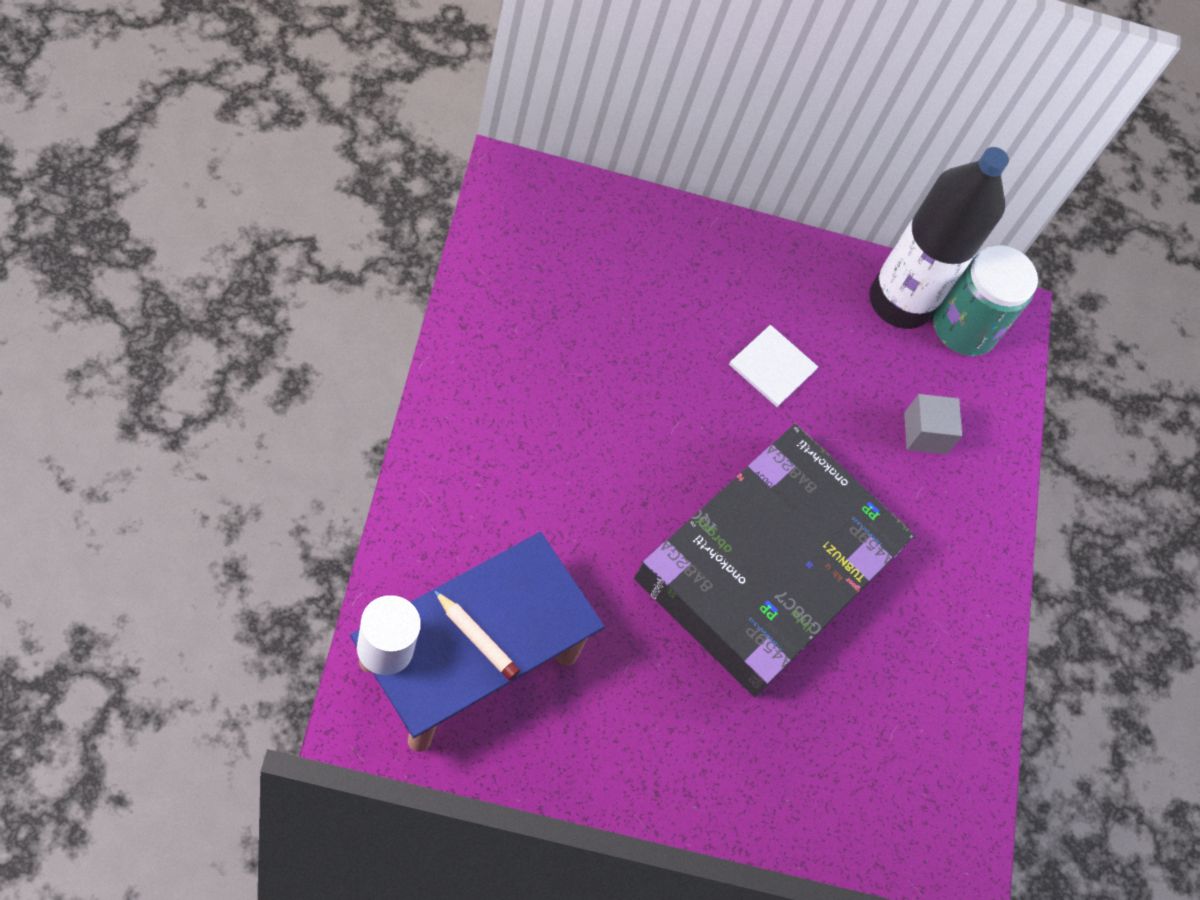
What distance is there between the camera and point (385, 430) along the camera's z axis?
2.94 m

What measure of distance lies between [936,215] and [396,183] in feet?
4.86

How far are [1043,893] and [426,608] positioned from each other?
4.962 ft

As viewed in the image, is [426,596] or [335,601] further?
[335,601]

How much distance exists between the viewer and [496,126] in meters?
2.38

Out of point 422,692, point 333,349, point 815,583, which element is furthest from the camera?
point 333,349

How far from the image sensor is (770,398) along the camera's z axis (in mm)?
2043

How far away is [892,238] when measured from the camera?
2.43 metres

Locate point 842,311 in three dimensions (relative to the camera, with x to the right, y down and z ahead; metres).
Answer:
(0.312, -0.178, 2.128)

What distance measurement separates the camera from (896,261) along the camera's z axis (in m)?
2.06

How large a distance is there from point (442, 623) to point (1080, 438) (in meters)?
1.85

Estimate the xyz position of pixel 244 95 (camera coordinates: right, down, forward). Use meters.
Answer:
(-0.688, -0.686, 3.201)

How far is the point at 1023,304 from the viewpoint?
2036 millimetres

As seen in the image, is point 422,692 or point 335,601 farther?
point 335,601

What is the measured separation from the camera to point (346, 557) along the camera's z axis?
2.82m

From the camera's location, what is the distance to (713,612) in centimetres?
184.7

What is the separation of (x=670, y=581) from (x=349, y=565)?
42.76 inches
